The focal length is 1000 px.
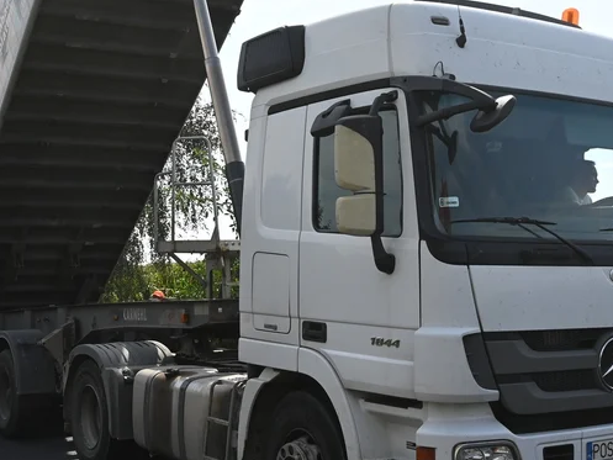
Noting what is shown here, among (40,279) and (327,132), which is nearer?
(327,132)

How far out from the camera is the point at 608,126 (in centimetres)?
530

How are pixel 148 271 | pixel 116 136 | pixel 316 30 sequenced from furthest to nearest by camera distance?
pixel 148 271
pixel 116 136
pixel 316 30

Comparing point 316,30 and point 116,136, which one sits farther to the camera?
point 116,136

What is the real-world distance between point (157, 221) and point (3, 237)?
81.0 inches

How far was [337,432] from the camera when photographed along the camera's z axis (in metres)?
5.17

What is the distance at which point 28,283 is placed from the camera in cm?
1121

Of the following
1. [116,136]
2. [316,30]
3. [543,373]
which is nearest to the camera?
[543,373]

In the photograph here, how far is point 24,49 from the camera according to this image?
843 centimetres

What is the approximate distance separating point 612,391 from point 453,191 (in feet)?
4.10

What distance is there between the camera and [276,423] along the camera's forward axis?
18.6 feet

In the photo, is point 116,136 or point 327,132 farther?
point 116,136

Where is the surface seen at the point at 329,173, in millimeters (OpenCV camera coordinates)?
(127, -304, 5351)

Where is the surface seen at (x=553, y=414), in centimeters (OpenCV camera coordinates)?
(118, 88, 472)

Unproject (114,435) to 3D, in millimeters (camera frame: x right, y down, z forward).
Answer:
(-1461, 1567, 7596)

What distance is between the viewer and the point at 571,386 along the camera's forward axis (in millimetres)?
4738

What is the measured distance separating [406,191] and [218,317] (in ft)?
10.2

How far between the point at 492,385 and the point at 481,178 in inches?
39.2

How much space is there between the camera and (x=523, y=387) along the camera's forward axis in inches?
180

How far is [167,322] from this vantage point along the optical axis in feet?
26.0

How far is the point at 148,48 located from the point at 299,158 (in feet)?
12.1

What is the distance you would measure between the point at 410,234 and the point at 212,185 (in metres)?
3.82

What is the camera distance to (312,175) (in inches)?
216
